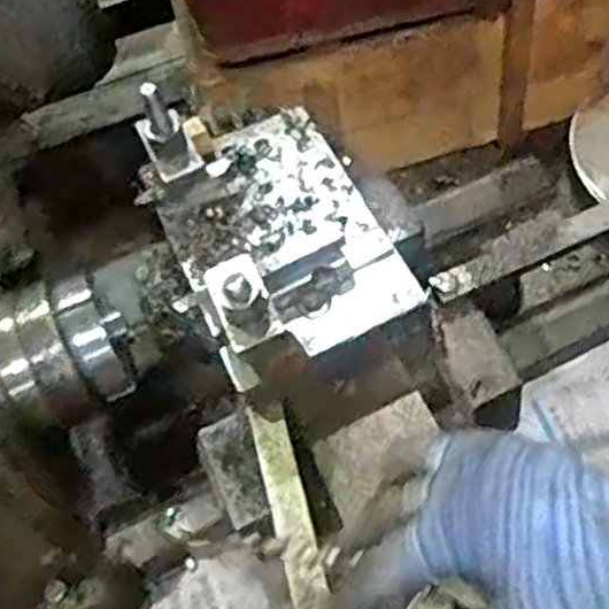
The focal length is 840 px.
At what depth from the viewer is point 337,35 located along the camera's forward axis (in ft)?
2.053

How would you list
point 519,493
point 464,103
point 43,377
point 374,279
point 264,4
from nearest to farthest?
point 519,493 < point 43,377 < point 374,279 < point 264,4 < point 464,103

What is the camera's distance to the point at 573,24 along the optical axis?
26.93 inches

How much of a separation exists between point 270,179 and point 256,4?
5.72 inches

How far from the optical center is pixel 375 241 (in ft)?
1.586

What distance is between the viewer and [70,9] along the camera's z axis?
2.120 feet

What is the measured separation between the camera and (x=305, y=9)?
597mm

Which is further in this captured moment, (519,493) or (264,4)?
(264,4)

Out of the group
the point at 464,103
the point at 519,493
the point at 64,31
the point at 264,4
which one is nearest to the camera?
the point at 519,493

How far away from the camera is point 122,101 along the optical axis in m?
0.900

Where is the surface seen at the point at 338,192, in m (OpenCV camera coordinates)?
(0.021, -0.069, 0.511)

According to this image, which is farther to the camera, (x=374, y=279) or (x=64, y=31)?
(x=64, y=31)

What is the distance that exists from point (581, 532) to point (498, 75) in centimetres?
50.7

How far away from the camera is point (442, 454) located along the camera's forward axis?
32.9 centimetres

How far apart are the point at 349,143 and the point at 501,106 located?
143mm

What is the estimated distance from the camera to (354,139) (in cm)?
72.6

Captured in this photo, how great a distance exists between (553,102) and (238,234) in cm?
39.4

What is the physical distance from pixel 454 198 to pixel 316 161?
0.112 metres

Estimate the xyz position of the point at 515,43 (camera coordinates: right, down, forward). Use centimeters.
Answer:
(17.6, -22.0, 67.1)

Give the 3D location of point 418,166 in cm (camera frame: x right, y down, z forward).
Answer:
(10.6, -12.8, 76.0)

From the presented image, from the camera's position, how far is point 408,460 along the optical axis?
1.510 ft

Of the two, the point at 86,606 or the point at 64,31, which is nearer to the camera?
the point at 86,606

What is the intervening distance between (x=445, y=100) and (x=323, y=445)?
371 millimetres
